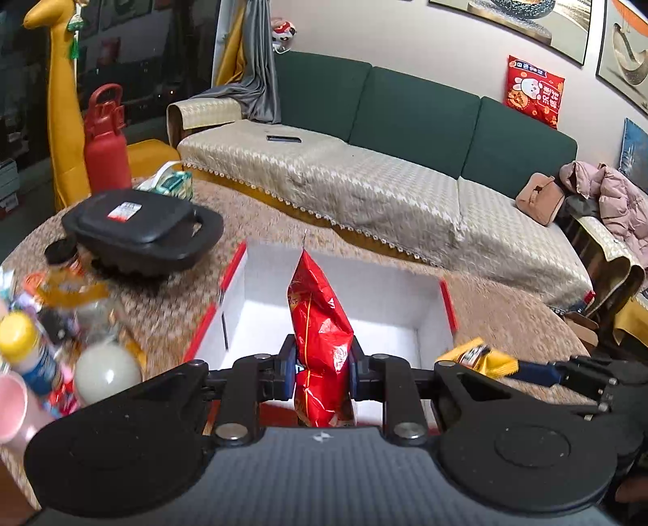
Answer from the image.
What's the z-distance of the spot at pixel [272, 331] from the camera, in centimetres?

Depth: 41.6 cm.

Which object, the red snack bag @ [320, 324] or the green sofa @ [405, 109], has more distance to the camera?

Probably the green sofa.

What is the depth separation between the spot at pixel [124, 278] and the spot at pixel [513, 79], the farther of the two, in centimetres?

It's 70.5 cm deeper.

